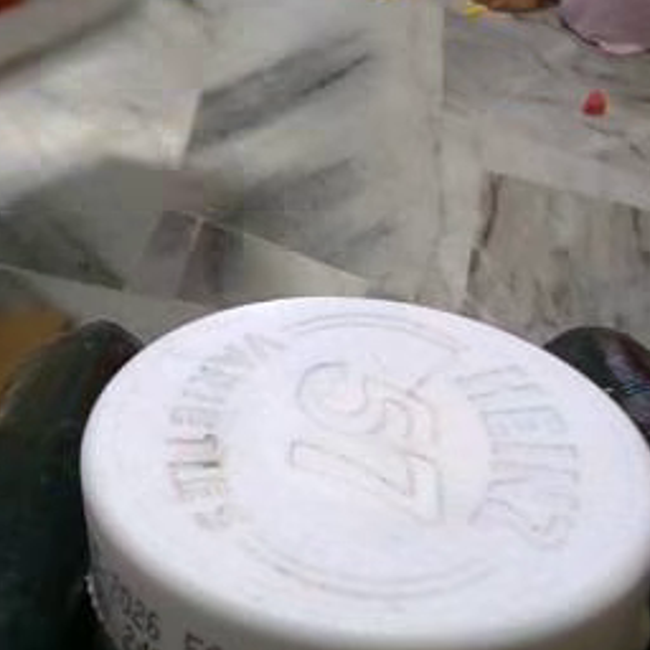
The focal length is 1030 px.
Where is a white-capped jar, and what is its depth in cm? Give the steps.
Position in the image: (377, 521)
Endpoints: (95, 581), (648, 581)
Size in the image = 648 - 95 = 553 px
True size ≈ 3.3 cm
Distance = focal length · true size / size in the image = 1030 · 3.3 / 553 = 6.1 cm
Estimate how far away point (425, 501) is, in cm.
6.2
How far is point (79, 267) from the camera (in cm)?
106.0
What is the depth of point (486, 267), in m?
1.163
